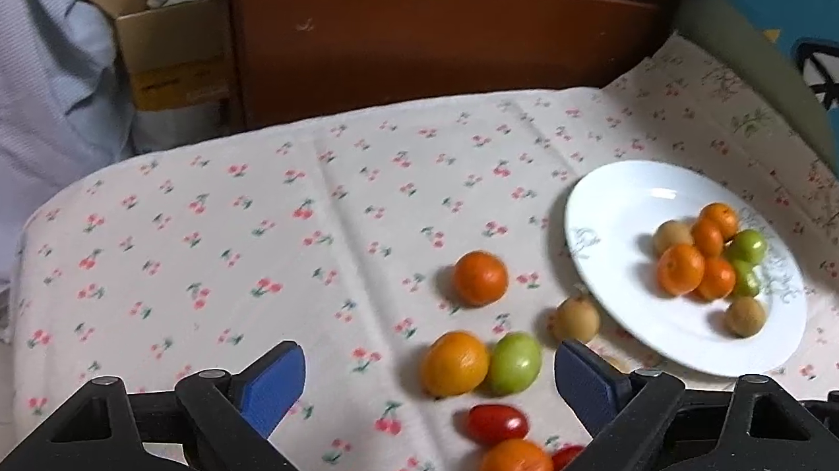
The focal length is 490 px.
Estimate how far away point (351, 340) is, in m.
0.26
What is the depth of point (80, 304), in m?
0.25
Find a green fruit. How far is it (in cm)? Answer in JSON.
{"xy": [516, 358], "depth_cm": 24.1}
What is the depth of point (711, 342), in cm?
27.1
